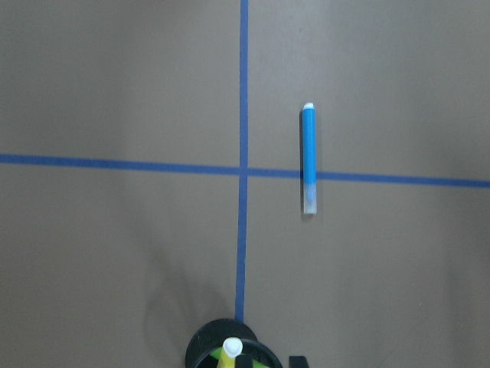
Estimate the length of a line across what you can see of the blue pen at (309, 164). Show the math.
Actual size ≈ 13.6 cm
Edge pixels: (308, 103), (310, 213)
Apparent size = √((310 − 308)² + (213 − 103)²) = 110 px
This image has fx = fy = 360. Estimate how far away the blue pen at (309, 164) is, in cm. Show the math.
Distance = focal length × actual size ÷ apparent size = 360 × 13.6 ÷ 110 = 44.5 cm
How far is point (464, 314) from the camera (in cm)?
44.9
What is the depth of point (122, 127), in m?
0.41
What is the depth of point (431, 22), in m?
0.50
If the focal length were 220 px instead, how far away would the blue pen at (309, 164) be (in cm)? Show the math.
Distance = focal length × actual size ÷ apparent size = 220 × 13.6 ÷ 110 = 27.2 cm
